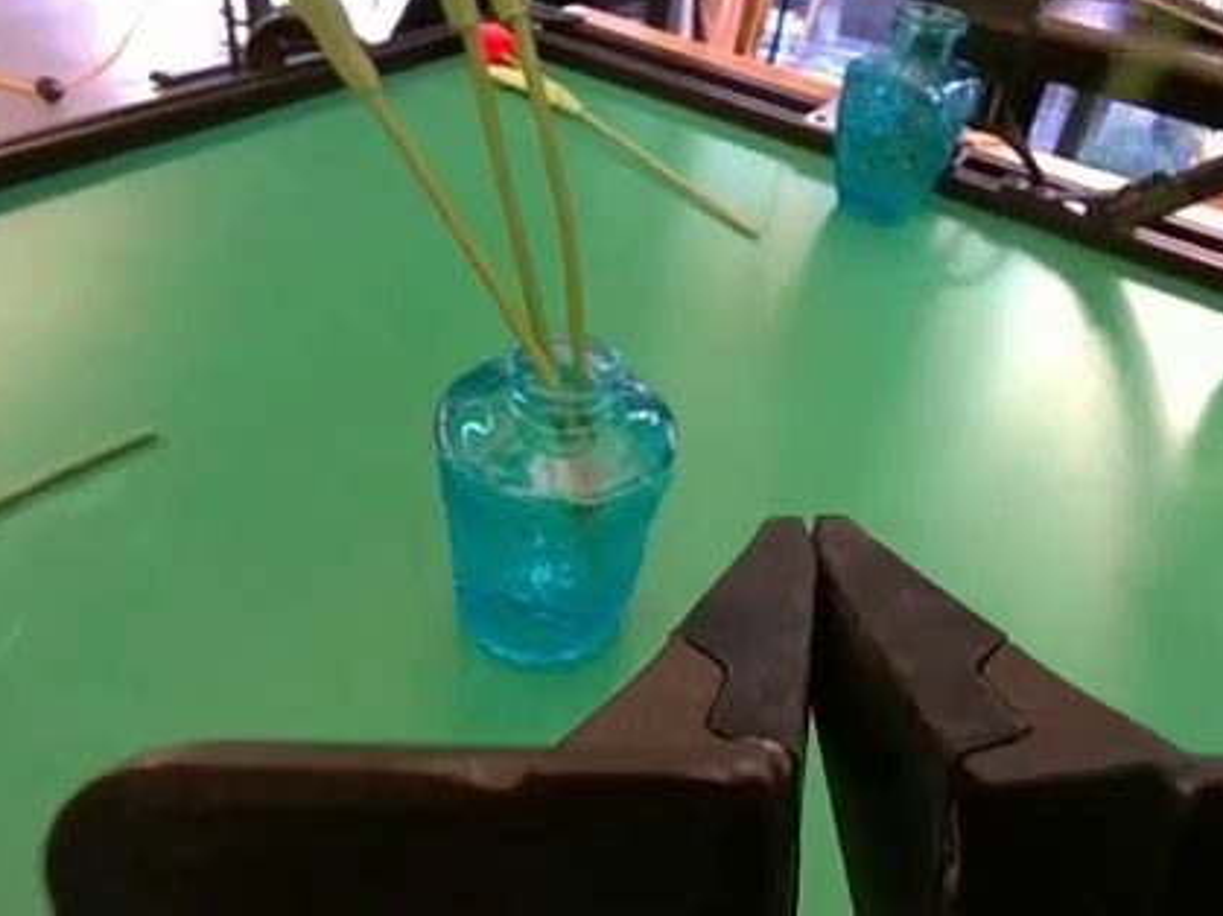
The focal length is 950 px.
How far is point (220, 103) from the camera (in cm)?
58.2
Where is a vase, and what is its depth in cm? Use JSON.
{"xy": [553, 450], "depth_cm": 25.9}
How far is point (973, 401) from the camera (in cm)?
46.9
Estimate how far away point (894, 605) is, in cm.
8.1
